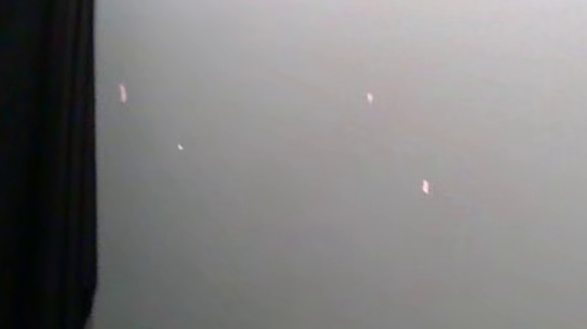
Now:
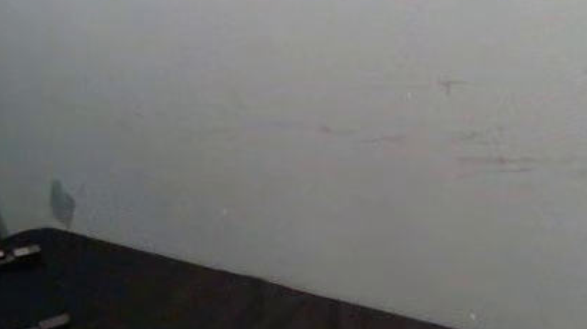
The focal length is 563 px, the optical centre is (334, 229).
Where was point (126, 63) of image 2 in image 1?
[251, 257]
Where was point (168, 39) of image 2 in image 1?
[295, 251]
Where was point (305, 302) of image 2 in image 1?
out of view
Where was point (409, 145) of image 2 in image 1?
out of view
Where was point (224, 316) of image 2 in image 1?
out of view
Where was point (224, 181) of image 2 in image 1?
out of view
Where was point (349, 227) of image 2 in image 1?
out of view
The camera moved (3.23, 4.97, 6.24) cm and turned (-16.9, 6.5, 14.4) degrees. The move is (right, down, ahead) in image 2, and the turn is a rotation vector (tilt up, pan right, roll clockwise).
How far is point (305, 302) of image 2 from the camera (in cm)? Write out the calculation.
In image 1: out of view, so can't triangulate
Estimated depth: about 56.4 cm
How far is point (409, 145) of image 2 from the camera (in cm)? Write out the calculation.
In image 1: out of view, so can't triangulate
Estimated depth: about 46.3 cm
